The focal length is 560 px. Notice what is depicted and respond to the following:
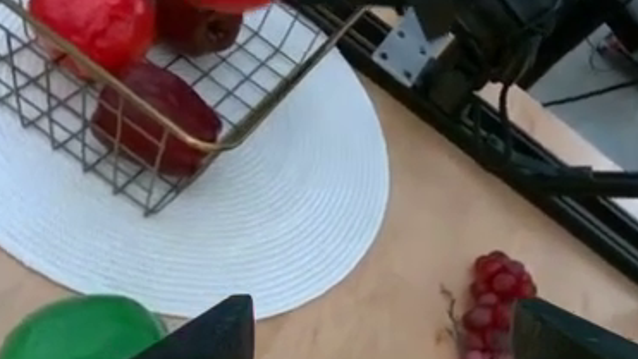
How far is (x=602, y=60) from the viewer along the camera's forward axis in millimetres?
2993

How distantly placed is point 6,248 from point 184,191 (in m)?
0.123

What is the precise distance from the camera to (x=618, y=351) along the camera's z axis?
7.7cm

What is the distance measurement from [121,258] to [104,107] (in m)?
0.097

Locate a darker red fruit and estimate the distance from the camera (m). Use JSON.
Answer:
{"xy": [167, 93], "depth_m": 0.376}

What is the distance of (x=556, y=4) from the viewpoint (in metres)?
0.492

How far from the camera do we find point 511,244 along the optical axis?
0.541 metres

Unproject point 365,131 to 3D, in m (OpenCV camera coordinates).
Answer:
(0.044, -0.044, 0.532)

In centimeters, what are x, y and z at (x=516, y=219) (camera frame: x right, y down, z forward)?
(20.3, 4.1, 56.6)

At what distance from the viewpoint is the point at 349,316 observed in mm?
413

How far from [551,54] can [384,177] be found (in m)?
1.290

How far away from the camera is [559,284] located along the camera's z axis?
0.539 meters

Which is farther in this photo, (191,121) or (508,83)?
(508,83)

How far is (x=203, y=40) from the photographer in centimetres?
44.8

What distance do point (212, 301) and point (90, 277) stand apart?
0.078 metres

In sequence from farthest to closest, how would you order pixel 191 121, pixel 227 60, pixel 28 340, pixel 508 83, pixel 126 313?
pixel 508 83 > pixel 227 60 > pixel 191 121 > pixel 126 313 > pixel 28 340

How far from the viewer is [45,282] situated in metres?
0.334
